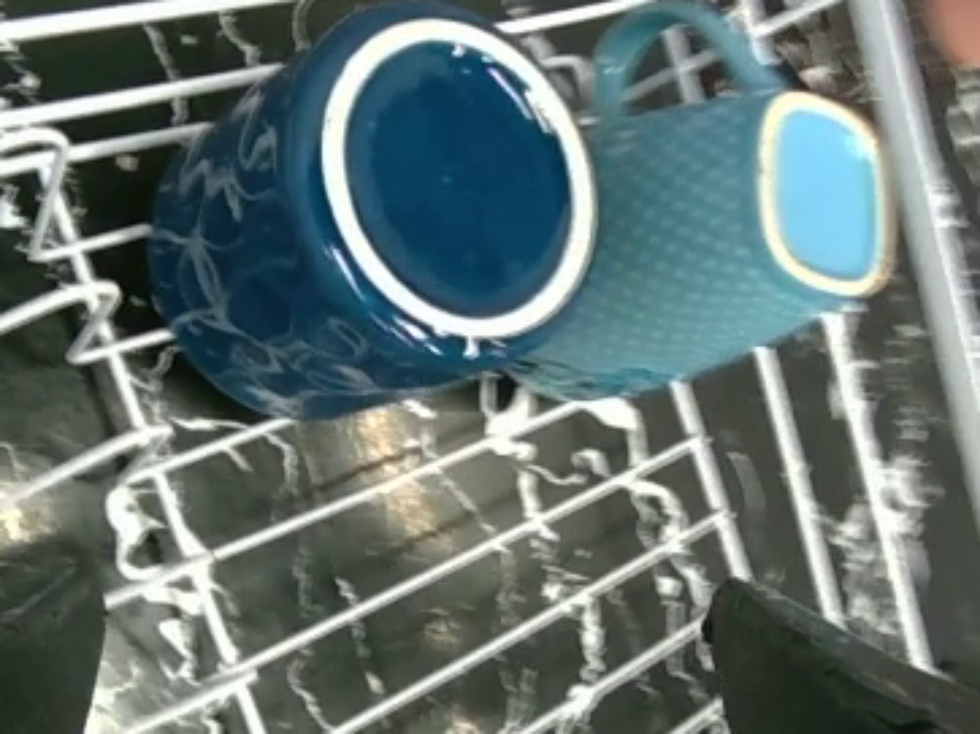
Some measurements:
- What distance along the pointing axis separates the jaws from the handle at x=640, y=28? Use cm.
- 23.9 cm.
- Tell me whether the light teal-blue cup at x=748, y=223 sits left of the fingers. Return a boolean.
- False
- Estimate the left/right move needed to align the gripper with the handle at x=640, y=28. Use cm.
- Right: 6.9 cm.
